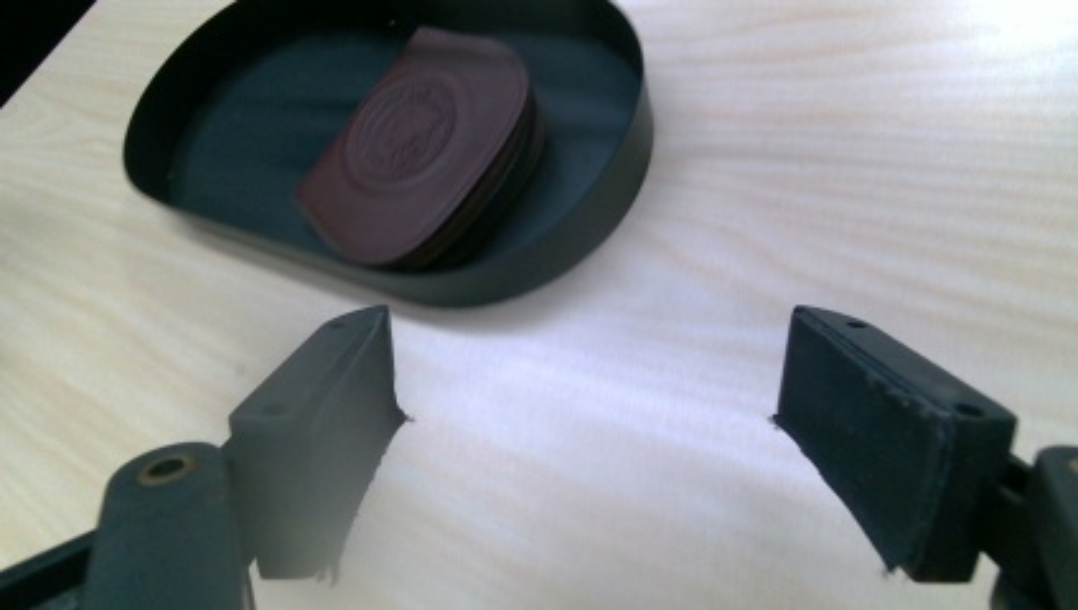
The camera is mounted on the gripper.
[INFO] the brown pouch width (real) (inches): 4.1
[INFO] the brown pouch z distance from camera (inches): 8.4
